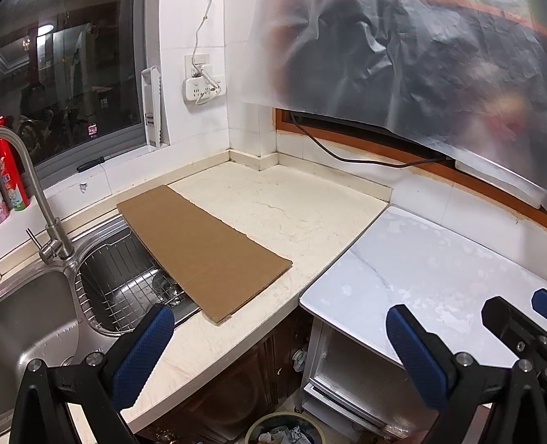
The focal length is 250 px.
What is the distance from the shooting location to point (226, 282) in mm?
402

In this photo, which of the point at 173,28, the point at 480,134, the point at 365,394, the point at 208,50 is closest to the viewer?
the point at 480,134

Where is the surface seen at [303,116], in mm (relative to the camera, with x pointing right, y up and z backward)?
(87, 315, -702)

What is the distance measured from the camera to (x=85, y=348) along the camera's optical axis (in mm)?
293

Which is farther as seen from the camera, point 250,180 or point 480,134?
point 250,180

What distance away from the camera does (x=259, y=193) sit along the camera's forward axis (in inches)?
26.26

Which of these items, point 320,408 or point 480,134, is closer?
point 480,134

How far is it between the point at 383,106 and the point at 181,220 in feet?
1.722

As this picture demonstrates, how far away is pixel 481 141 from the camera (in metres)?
0.370

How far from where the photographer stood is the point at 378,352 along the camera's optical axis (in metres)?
0.296

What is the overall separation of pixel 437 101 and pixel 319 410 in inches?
37.09

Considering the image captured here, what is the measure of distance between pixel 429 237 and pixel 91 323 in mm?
722

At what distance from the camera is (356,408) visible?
0.451 metres

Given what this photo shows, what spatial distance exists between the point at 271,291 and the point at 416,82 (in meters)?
0.512

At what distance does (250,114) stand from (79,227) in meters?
0.624

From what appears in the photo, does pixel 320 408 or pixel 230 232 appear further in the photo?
pixel 320 408

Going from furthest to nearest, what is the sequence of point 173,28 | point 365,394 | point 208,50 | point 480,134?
point 208,50, point 173,28, point 365,394, point 480,134

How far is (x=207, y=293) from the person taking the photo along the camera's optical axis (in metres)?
0.380

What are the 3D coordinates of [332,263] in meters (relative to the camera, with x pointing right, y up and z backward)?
(0.108, -0.077, -0.452)

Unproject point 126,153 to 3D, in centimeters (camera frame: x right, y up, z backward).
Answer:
(-47.2, 22.2, -69.1)

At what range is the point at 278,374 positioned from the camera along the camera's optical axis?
0.561 meters

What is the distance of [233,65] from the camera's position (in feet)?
2.315

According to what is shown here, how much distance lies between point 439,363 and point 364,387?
0.492 metres
